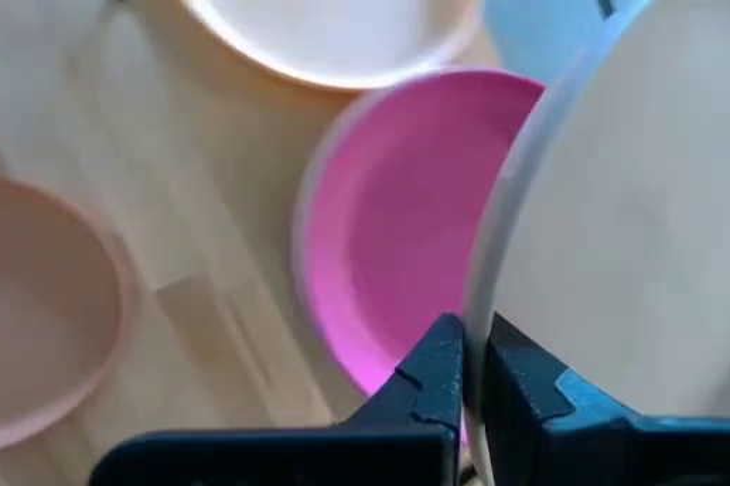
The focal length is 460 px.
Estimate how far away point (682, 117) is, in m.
0.13
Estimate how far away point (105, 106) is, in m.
0.35
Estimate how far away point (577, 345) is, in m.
0.13
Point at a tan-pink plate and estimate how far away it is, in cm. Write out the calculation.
Position in the image: (47, 274)
Opposite edges: (49, 194), (49, 424)
Apparent span = 424 - 194 = 230 px
True span ≈ 16.2 cm
Depth = focal length × true span / apparent span = 460 × 16.2 / 230 = 32.4 cm
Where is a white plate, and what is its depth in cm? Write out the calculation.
Position in the image: (352, 44)
Opposite edges: (229, 45), (463, 45)
Apparent span = 463 - 229 = 234 px
True span ≈ 14.2 cm
Depth = focal length × true span / apparent span = 460 × 14.2 / 234 = 27.9 cm
